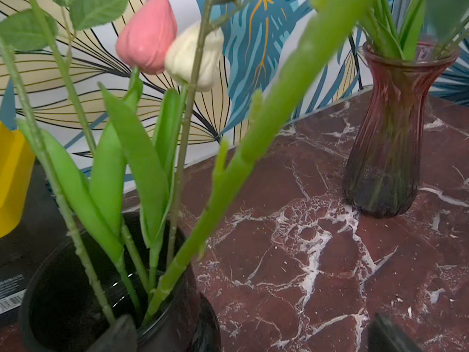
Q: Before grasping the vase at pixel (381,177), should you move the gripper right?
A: yep
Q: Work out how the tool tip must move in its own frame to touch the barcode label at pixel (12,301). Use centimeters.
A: 26.5 cm to the left / 18.2 cm down / 15.5 cm forward
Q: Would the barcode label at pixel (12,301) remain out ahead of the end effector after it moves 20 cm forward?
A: nope
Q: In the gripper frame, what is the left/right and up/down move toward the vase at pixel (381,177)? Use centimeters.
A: 17.4 cm to the right / 10.1 cm down
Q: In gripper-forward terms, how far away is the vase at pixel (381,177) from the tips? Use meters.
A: roughly 0.272 m
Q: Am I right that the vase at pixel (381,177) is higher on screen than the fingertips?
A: yep
